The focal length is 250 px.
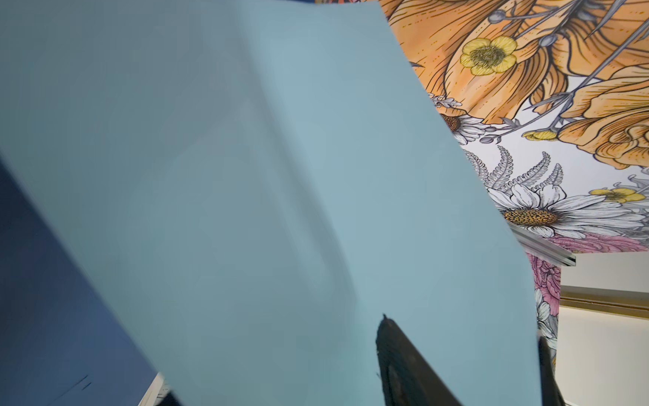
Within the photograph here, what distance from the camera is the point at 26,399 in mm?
85

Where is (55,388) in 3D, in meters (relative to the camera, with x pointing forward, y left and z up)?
(0.099, 0.110, -0.071)

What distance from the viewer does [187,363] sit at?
0.098 m

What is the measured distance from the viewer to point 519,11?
27.4 cm

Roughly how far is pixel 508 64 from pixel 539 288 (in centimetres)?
68.7

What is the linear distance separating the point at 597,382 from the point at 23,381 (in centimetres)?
214.5

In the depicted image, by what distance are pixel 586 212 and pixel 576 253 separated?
0.933 feet

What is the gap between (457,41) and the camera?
32.2cm

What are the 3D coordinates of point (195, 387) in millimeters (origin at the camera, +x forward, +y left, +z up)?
(64, 34, -44)

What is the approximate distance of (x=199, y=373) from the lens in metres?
0.068

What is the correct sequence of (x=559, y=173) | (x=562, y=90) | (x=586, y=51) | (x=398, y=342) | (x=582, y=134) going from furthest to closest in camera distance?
(x=559, y=173)
(x=582, y=134)
(x=562, y=90)
(x=586, y=51)
(x=398, y=342)

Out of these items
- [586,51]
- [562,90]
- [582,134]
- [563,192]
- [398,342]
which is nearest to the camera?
[398,342]

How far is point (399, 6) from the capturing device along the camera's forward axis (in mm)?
303

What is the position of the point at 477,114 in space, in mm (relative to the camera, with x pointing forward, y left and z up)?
(418, -249, 136)

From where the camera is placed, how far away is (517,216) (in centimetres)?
68.9

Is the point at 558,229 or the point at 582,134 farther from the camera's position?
the point at 558,229

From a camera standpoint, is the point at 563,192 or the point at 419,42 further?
the point at 563,192

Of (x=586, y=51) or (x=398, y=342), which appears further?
(x=586, y=51)

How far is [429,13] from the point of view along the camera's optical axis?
301 millimetres

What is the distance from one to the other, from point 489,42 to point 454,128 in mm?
164

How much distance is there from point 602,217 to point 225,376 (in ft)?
2.636

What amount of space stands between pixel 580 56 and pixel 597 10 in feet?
0.171

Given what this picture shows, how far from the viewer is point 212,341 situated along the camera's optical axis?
107 millimetres
